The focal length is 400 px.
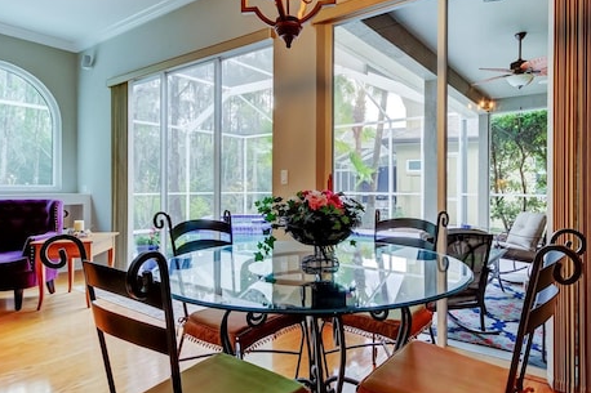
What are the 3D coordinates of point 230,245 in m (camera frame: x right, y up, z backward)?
(-0.39, -0.30, -2.48)

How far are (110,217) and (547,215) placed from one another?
4.62m

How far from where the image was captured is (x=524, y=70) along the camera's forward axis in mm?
2699

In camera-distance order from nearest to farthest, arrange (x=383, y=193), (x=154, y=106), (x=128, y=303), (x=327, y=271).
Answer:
(x=327, y=271)
(x=383, y=193)
(x=128, y=303)
(x=154, y=106)

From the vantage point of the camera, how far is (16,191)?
197 inches

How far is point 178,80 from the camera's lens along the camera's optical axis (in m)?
4.38

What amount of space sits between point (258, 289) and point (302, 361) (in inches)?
50.5

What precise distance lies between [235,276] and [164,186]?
3191 mm

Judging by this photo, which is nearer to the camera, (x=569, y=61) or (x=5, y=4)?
(x=569, y=61)

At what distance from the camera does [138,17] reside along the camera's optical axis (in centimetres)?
445

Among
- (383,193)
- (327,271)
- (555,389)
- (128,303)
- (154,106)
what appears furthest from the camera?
(154,106)

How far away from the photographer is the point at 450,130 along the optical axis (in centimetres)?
269

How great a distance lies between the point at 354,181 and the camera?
10.4 feet

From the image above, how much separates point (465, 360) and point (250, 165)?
110 inches

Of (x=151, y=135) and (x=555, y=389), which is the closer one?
(x=555, y=389)

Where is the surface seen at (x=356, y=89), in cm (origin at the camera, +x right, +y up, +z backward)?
(49, 84, -312)

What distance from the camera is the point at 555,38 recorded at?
2013mm

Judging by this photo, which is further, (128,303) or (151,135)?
(151,135)

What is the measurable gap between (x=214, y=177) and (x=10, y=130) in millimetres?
2829

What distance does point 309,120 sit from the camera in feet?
10.2

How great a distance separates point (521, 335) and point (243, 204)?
3111 mm

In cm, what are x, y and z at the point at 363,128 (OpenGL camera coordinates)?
(53, 53, -310)

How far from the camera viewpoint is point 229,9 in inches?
144
